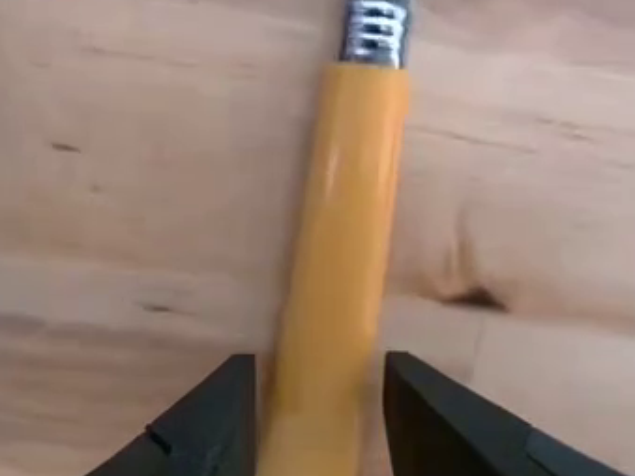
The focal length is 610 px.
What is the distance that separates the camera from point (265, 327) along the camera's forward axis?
114mm

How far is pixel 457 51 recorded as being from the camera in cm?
10.8

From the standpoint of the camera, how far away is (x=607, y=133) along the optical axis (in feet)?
0.375

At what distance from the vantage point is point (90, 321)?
110 mm

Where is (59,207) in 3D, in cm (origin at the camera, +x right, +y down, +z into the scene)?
(-4.6, -0.6, 10.6)

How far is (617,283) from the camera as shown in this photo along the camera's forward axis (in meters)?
0.120

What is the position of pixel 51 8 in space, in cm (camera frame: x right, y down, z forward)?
(-4.4, -3.8, 10.0)

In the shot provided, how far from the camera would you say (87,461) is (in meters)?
0.115

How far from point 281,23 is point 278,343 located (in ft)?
0.186

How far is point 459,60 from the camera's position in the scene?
0.109 m

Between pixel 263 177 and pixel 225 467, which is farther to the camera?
pixel 263 177

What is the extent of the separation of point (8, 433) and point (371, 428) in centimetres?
7.2

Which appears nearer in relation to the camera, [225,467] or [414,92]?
[225,467]

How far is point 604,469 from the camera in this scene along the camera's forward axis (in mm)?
67

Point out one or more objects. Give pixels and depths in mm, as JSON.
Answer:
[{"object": "orange handle", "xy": [338, 255], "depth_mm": 108}]

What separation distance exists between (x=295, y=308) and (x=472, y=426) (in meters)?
0.042

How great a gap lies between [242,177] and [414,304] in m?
0.040
